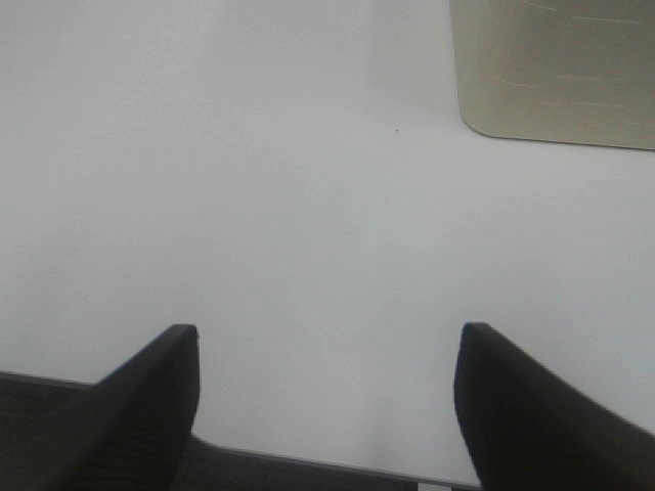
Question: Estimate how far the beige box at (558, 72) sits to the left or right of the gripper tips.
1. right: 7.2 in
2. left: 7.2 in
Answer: 1. right: 7.2 in

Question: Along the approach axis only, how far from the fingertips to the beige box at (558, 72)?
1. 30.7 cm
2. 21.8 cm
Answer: 1. 30.7 cm

